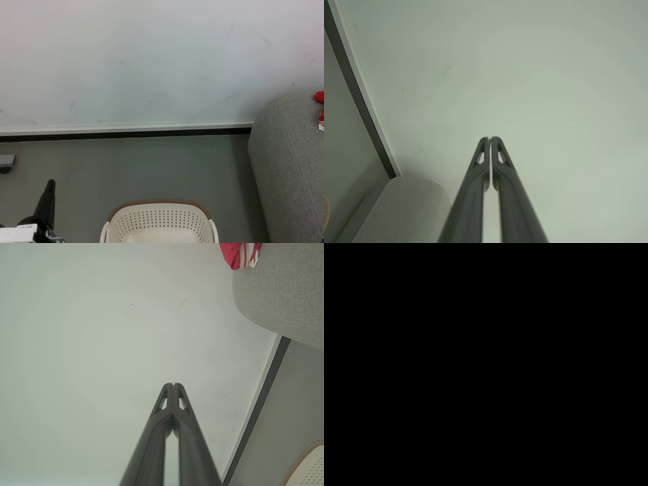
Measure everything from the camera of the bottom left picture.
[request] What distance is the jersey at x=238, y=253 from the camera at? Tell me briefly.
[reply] Maybe 27.1 centimetres.
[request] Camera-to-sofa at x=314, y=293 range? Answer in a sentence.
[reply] I'd estimate 16.7 centimetres.
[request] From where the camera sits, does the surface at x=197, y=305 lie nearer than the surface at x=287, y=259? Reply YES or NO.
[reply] NO
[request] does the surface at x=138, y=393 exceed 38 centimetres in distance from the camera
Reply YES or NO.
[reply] YES
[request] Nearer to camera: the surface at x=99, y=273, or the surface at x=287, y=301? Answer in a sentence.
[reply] The closer one is the surface at x=287, y=301.
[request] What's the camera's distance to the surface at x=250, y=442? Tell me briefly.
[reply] 78.6 centimetres from the camera.
